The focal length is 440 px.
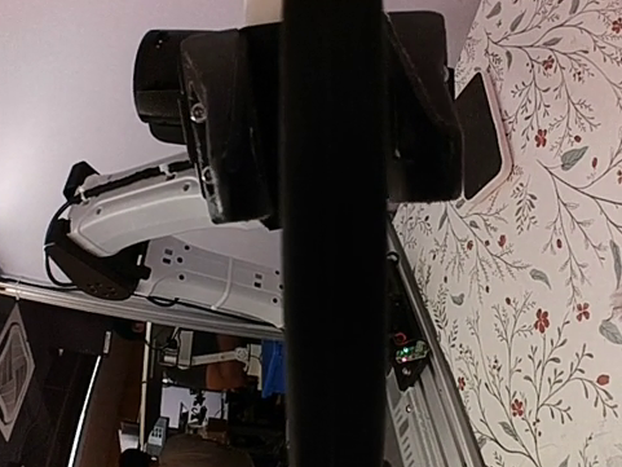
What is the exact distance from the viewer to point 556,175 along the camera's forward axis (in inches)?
12.97

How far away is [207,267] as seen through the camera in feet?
1.551

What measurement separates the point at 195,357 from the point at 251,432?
2.801m

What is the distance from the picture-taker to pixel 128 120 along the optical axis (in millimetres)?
616

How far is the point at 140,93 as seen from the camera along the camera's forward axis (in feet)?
0.718

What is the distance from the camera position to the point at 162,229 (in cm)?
34.5

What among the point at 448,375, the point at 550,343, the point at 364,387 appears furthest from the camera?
the point at 448,375

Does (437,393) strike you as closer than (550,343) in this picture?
No

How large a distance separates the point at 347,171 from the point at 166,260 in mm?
433

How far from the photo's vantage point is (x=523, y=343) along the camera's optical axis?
1.097ft

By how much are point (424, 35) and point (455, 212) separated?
15.63 inches

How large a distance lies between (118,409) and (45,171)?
4.723 metres

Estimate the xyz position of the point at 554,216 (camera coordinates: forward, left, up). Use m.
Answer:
(0.326, -0.200, 0.016)

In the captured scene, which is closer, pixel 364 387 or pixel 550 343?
pixel 364 387

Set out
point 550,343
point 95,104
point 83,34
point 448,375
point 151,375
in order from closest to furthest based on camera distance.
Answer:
point 550,343, point 448,375, point 83,34, point 95,104, point 151,375

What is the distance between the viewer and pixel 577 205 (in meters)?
0.300

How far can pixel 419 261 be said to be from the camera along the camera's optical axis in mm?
561

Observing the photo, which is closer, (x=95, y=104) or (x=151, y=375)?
(x=95, y=104)

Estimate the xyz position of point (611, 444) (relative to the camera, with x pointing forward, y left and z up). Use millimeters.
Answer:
(218, -195, -136)

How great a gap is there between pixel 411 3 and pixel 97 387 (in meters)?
5.236

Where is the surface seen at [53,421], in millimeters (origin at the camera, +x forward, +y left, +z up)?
(4113, 2949, -2070)

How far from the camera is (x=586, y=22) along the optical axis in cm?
30.2

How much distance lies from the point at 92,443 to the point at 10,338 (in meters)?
1.613
